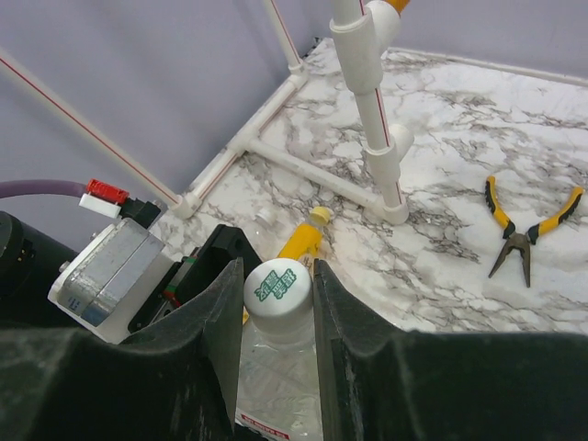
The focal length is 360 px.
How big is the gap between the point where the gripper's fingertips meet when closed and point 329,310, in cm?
5.8

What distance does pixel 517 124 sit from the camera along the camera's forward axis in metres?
0.546

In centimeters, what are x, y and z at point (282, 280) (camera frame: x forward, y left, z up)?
(14.4, 0.6, -2.3)

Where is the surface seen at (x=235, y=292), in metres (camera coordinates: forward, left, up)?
(0.113, 0.019, -0.022)

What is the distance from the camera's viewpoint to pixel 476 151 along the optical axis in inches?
21.67

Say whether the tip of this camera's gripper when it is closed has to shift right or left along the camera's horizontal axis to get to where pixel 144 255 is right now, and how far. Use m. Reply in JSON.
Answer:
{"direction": "left", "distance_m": 0.064}

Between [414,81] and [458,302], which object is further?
[414,81]

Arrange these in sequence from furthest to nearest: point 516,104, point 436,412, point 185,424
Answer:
1. point 516,104
2. point 185,424
3. point 436,412

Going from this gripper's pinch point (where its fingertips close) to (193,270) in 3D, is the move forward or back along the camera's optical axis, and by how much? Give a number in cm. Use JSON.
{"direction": "forward", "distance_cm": 7.0}

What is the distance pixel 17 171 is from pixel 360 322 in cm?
67.7

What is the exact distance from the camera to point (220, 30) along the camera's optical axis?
70.8cm

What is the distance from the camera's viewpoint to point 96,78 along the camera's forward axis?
0.588 m

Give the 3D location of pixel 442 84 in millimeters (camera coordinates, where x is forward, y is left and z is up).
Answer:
(643, -262, 250)

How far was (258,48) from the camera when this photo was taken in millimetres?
789

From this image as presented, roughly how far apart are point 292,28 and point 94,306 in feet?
2.781

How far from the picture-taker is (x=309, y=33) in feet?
2.884

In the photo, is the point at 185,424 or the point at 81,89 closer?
the point at 185,424

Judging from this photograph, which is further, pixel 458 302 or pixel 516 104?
pixel 516 104

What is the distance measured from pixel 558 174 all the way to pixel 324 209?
0.328 metres

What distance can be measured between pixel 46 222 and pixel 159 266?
1.833 feet

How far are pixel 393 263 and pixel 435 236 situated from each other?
6.9 cm

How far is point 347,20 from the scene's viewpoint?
0.897 feet

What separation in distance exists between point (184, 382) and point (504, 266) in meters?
0.485

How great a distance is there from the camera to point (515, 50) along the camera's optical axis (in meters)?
0.590

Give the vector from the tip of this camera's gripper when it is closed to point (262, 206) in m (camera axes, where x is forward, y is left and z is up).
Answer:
(0.511, 0.057, 0.050)

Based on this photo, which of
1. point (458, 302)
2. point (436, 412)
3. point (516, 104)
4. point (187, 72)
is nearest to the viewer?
point (436, 412)

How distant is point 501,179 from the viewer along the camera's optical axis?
51.3 cm
